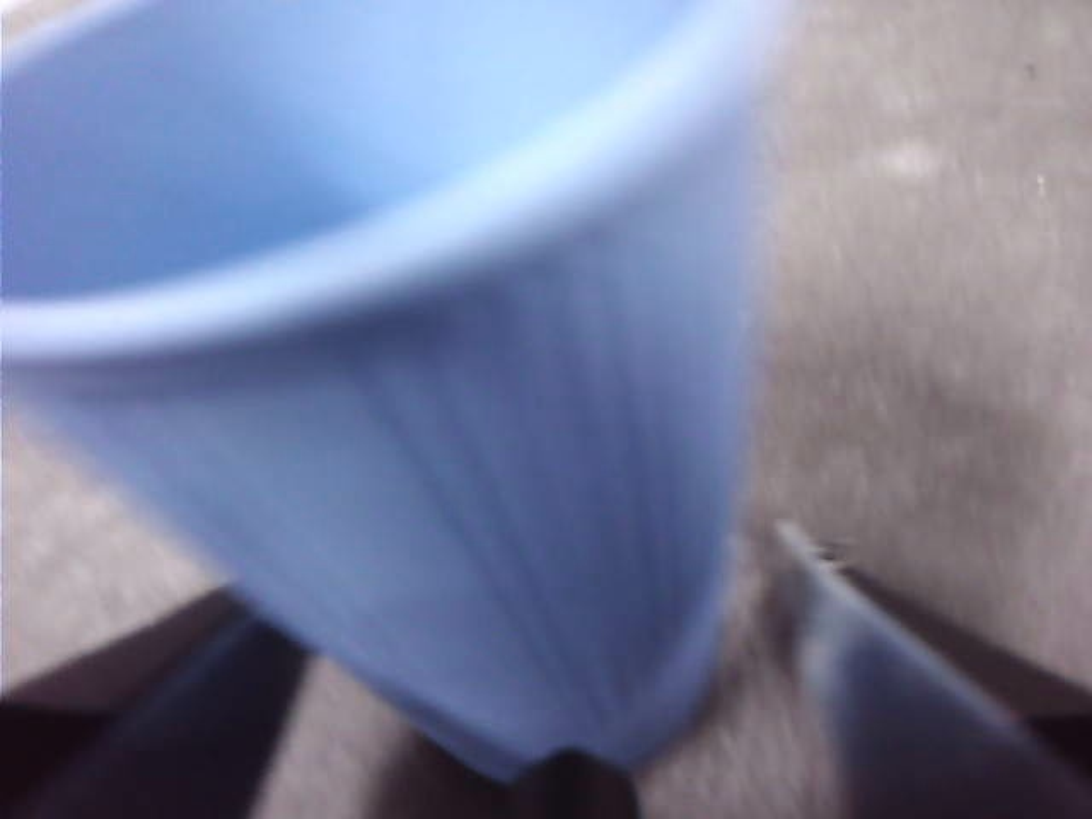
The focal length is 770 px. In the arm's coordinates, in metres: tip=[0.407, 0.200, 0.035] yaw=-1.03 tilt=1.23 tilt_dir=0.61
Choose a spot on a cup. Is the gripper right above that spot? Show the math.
Cup: pixel (377, 282)
Where the gripper would land: (576, 619)
Error right in the image ≈ -0.001 m
Error up in the image ≈ -0.032 m (measured in the arm's xy plane; from this camera angle, the point appears above the landing spot)
Image right, in the arm's axes = (cos(yaw), sin(yaw)) = (cos(-1.03), sin(-1.03)) = (0.515, -0.857)
Image up, in the arm's axes = (-sin(yaw), cos(yaw)) = (0.857, 0.515)
Move = error right × image right + error up × image up = -0.001 × (0.515, -0.857) + (-0.032) × (0.857, 0.515) = (-0.028, -0.016) m
New position = tip + move = (0.407, 0.200) + (-0.028, -0.016) = (0.379, 0.184) m
Length of the move = √((-0.028)² + (-0.016)²) = 0.032 m
Lined up (within 0.02 m)? 0.032 ≥ 0.02, so no
